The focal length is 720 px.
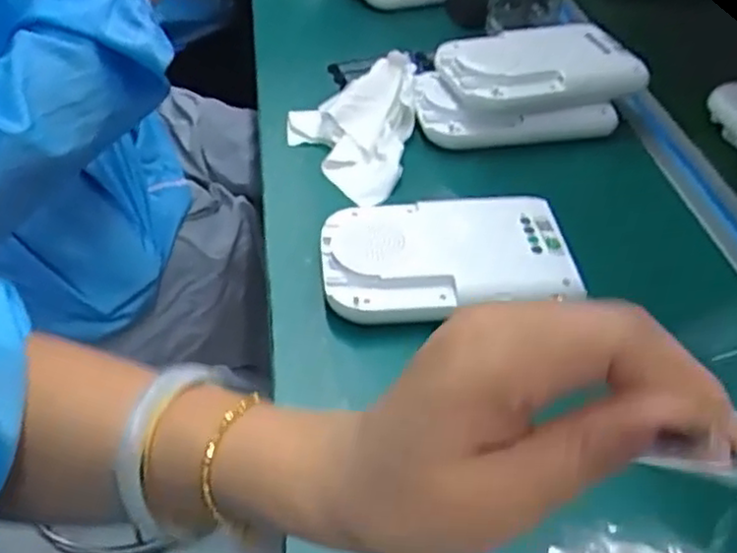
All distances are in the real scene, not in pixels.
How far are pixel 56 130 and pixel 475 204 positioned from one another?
1.002ft

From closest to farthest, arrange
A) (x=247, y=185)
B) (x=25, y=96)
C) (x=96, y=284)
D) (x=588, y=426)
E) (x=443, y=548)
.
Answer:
1. (x=588, y=426)
2. (x=443, y=548)
3. (x=25, y=96)
4. (x=96, y=284)
5. (x=247, y=185)

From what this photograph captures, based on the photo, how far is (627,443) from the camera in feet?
0.597

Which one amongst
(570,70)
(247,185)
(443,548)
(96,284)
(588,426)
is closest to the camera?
(588,426)

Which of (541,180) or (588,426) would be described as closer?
(588,426)

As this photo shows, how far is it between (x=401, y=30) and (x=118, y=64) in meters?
0.342

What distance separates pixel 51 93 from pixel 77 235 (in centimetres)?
20.6

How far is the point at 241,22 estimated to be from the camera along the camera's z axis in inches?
38.58

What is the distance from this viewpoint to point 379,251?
470mm

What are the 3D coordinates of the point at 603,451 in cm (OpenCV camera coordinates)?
(6.1, 4.5, 18.4)

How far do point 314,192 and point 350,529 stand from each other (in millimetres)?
321

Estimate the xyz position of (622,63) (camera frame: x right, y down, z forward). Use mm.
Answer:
(196, -165, 553)

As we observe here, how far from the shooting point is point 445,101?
545 mm

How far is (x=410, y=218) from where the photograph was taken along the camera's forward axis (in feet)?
1.521

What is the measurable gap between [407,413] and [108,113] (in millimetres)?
423

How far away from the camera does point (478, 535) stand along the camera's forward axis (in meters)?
0.207

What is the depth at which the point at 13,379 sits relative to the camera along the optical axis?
10.29 inches

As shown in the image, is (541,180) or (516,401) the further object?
(541,180)

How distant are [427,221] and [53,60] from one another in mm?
295

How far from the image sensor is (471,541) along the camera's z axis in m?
0.209

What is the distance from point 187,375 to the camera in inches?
11.09

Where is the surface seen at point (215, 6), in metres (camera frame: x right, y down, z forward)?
(-0.211, -0.374, 0.990)

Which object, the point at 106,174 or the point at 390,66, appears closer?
the point at 390,66
